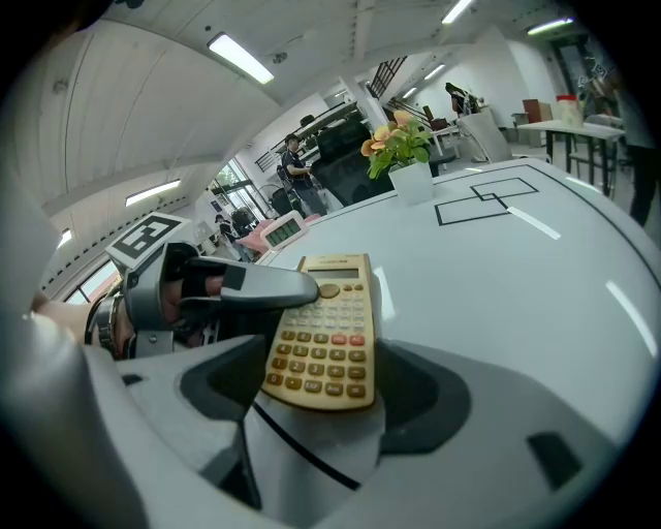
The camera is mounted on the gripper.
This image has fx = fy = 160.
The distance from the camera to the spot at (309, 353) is 0.1m.
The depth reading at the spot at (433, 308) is 0.1m.
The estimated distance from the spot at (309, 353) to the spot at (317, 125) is 3.5m.
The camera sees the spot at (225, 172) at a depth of 4.1m.
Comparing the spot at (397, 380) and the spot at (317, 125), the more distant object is the spot at (317, 125).
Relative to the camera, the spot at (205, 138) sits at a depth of 2.1m.
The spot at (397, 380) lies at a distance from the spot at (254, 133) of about 4.3m.
